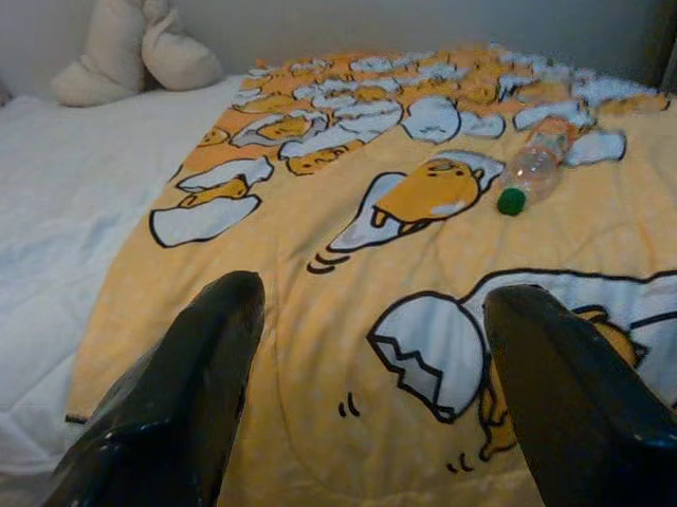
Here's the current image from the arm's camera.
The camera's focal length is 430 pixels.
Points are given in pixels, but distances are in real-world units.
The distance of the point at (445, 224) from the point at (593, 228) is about 150 millimeters.
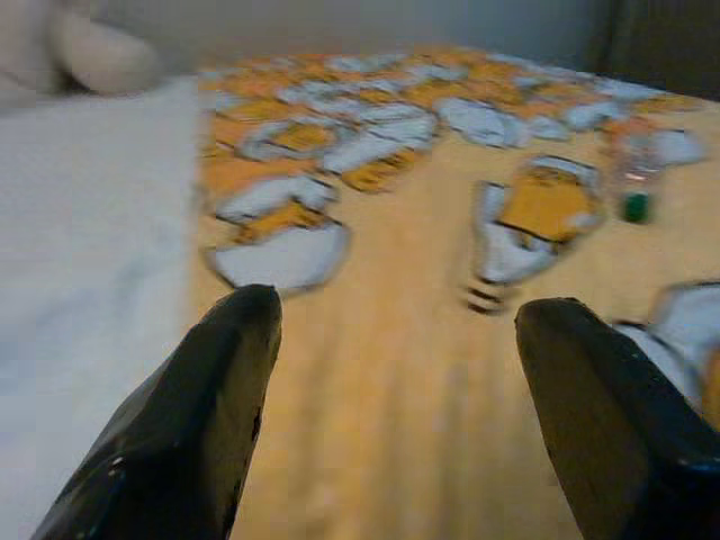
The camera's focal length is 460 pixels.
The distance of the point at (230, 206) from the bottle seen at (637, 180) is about 472 millimeters.
